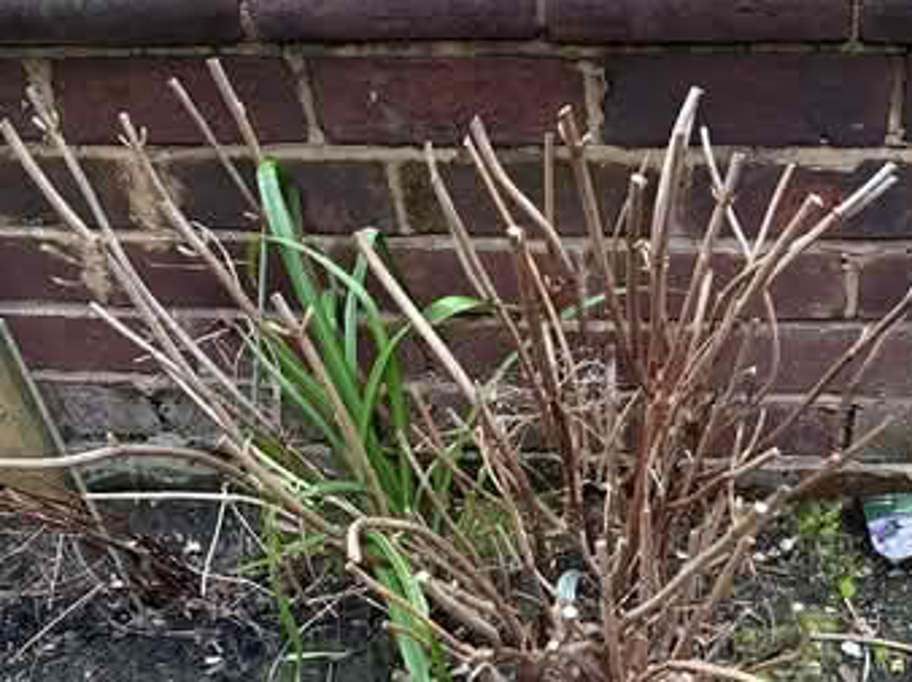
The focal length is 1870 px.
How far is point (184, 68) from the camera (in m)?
1.343
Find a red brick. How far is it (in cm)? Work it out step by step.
Position in the image: (700, 12)
Opposite edges: (546, 14), (851, 9)
Apparent span = sqrt((851 - 546)**2 + (14 - 9)**2) = 305 px
Physical span ~ 20.6 cm
Depth = focal length * physical span / apparent span = 1870 * 20.6 / 305 = 126.3 cm
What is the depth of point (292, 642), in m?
1.362
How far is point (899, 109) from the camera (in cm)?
129.7
